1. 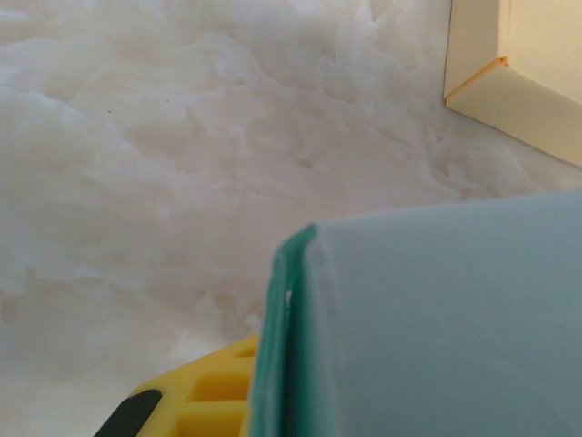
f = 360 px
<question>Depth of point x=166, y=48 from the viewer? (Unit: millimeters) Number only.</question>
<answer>165</answer>
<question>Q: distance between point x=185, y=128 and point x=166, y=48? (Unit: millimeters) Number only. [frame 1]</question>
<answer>40</answer>
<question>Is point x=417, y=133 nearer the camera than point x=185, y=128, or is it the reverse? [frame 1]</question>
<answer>point x=185, y=128</answer>
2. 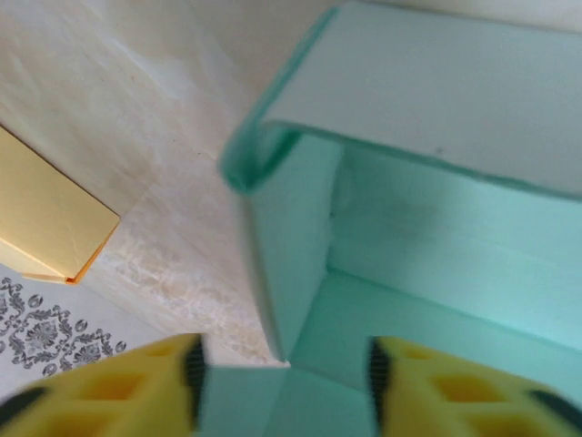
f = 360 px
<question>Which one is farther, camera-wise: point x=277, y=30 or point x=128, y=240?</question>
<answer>point x=128, y=240</answer>
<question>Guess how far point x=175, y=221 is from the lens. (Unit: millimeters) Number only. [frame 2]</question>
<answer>172</answer>
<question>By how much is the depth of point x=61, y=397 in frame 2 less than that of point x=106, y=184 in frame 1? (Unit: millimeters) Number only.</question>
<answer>85</answer>
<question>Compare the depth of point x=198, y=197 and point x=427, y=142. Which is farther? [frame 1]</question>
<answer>point x=427, y=142</answer>
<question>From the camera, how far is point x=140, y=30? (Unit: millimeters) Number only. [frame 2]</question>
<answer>87</answer>
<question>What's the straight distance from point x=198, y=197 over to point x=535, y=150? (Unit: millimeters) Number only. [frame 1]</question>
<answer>223</answer>
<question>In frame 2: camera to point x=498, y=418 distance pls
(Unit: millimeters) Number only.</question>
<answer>57</answer>
